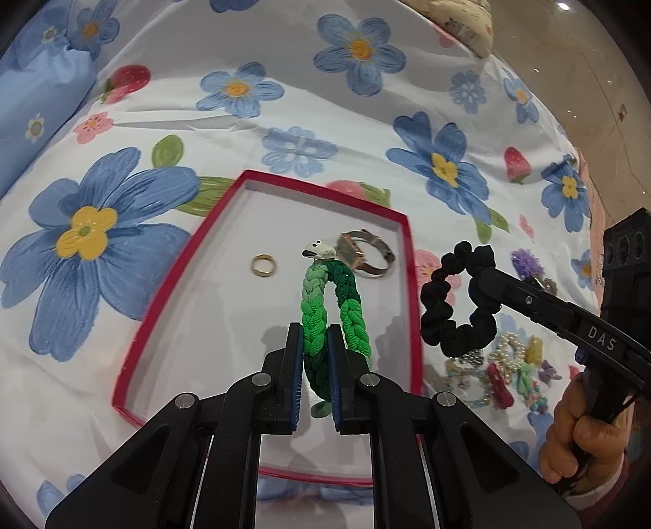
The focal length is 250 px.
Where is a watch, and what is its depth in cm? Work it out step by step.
Location: (349, 252)
Endpoints: (338, 237), (390, 268)
Apparent size = sqrt((390 - 338)**2 + (268 - 237)**2) = 61 px
Physical size ~ 6.6 cm
Distance from the camera = focal length * physical size / apparent size = 250 * 6.6 / 61 = 27.0 cm
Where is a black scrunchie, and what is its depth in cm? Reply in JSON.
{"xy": [437, 327], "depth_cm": 14.9}
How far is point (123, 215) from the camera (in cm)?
20.9
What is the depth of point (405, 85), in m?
0.369
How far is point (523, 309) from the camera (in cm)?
11.6
